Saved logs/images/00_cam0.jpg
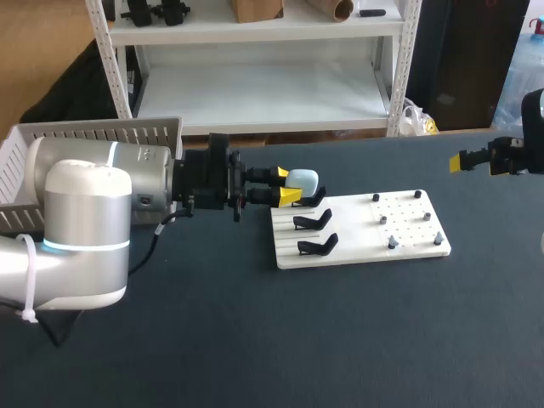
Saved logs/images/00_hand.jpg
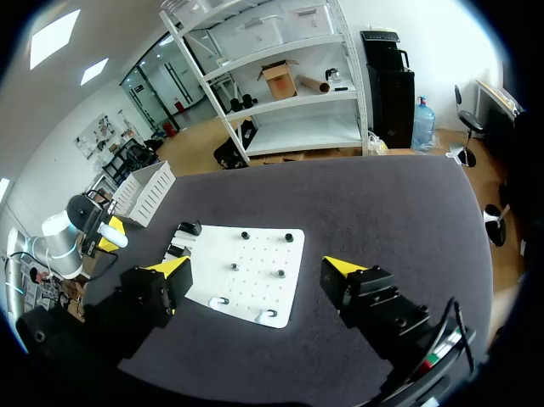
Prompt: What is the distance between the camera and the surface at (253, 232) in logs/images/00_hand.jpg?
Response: Approximately 319 mm.

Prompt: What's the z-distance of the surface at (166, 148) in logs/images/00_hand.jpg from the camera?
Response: Approximately 3658 mm.

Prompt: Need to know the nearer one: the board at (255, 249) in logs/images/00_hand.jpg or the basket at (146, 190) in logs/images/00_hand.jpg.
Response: The board.

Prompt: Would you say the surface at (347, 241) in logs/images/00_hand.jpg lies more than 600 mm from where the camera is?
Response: Nope.

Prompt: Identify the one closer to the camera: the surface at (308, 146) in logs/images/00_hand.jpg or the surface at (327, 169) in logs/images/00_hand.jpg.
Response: The surface at (327, 169) in logs/images/00_hand.jpg.

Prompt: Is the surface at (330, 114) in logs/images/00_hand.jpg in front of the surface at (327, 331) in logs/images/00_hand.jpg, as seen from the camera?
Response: Nope.

